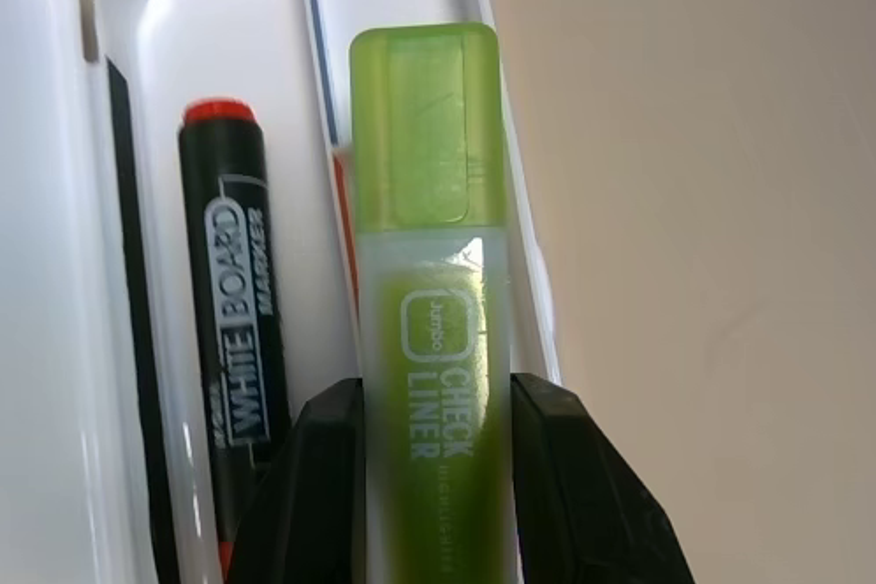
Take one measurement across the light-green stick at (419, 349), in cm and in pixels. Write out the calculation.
Real span ≈ 2.4 cm
Edge pixels: (362, 352), (508, 346)
Span in pixels = √((508 − 362)² + (352 − 346)²) = 146 px
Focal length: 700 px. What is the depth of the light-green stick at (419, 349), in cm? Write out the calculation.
Depth = focal length × real span / span in pixels = 700 × 2.4 / 146 = 11.5 cm
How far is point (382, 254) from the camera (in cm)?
11.3
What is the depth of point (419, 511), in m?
0.11
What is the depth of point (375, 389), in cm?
11.4
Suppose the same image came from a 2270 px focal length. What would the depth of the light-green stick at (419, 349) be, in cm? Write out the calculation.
Depth = focal length × real span / span in pixels = 2270 × 2.4 / 146 = 37.3 cm
